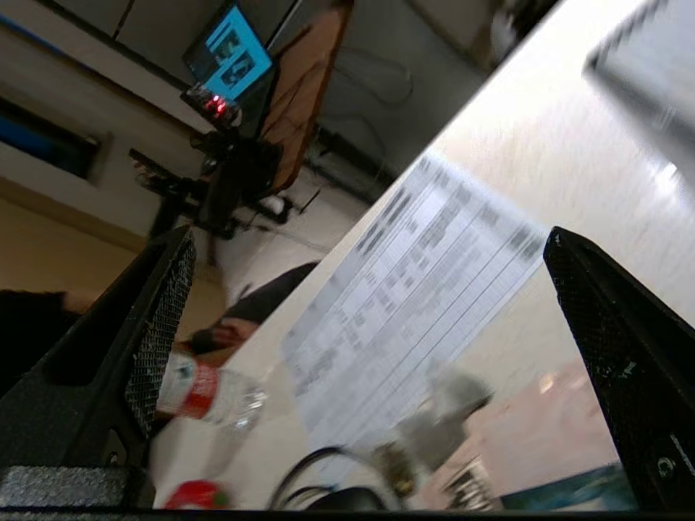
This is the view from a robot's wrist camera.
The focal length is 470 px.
How much distance separates the camera from pixel 483,60? [millimetres] Answer: around 1797 millimetres
closest to cam between the printed sheet at 403,304 and pixel 496,328? Answer: pixel 496,328
How far away does pixel 285,467 sit from the point where this was shot? [millimetres] Answer: around 470 millimetres
distance from the printed sheet at 403,304 to pixel 285,467? [millimetres] Answer: around 204 millimetres
Find the distance between pixel 384,105 and the camera. [millimetres] Answer: around 1817 millimetres
